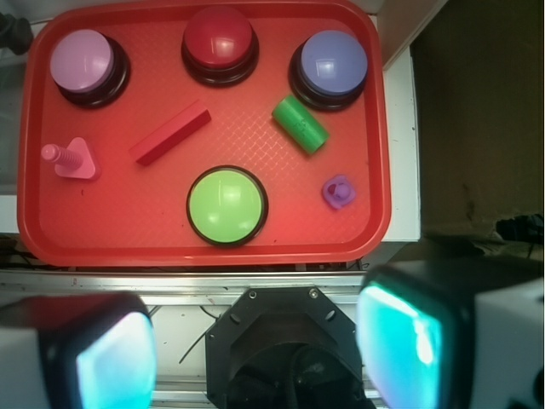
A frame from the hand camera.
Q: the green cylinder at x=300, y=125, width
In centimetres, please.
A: Looks like 3.0 centimetres.
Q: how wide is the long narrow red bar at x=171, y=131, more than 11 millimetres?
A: Yes.
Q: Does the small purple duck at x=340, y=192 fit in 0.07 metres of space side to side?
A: Yes.
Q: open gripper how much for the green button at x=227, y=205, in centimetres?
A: Around 7.9 centimetres across.
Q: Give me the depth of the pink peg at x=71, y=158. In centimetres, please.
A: About 27.3 centimetres from the camera.
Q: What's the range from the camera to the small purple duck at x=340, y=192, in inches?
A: Looks like 11.2 inches.
